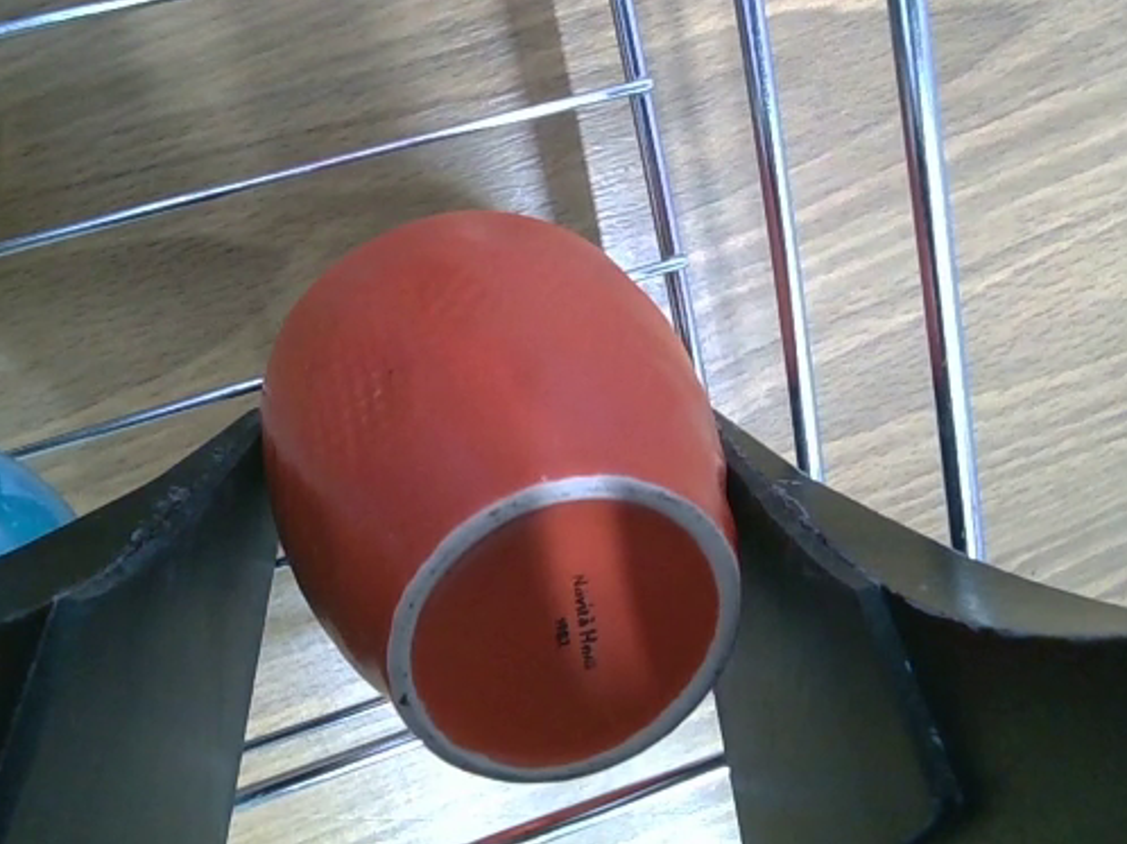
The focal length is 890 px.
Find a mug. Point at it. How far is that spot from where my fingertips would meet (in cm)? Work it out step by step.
Where the fingertips would meet: at (485, 430), depth ≈ 14.9 cm
Mug: at (496, 460), depth ≈ 9.0 cm
Ahead = object depth − fingertip depth = 9.0 − 14.9 = -5.9 cm
Right of the fingertips ≈ 0.2 cm
Down from the fingertips ≈ -0.4 cm
Total distance = √(ahead² + right² + down²) = √((-5.9)² + 0.2² + (-0.4)²) = 5.9 cm
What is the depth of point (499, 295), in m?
0.105
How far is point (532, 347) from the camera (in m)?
0.100
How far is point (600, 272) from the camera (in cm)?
11.4
